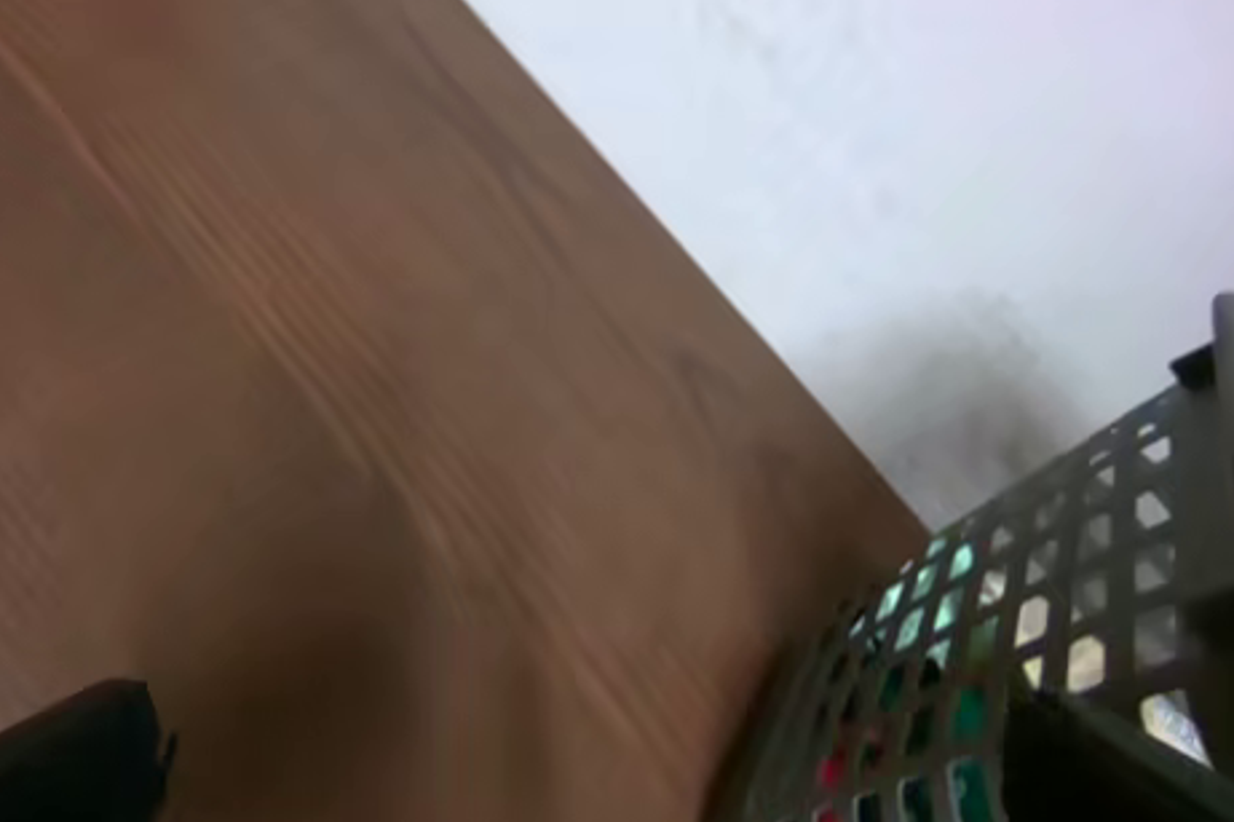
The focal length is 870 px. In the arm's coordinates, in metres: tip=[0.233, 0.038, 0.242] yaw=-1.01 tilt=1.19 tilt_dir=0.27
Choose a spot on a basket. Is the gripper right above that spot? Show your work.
Basket: pixel (1184, 582)
Going straight down, the gripper lands: below the image
Error right in the image ≈ 0.224 m
Error up in the image ≈ 0.085 m
Image right, in the arm's axes = (cos(yaw), sin(yaw)) = (cos(-1.01), sin(-1.01)) = (0.532, -0.847)
Image up, in the arm's axes = (-sin(yaw), cos(yaw)) = (0.847, 0.532)
Move = error right × image right + error up × image up = 0.224 × (0.532, -0.847) + 0.085 × (0.847, 0.532) = (0.191, -0.145) m
Goal = tip + move = (0.233, 0.038) + (0.191, -0.145) = (0.424, -0.107) m
Distance to move = √(0.191² + (-0.145)²) = 0.240 m
Lined up (within 0.02 m)? 0.240 ≥ 0.02, so no
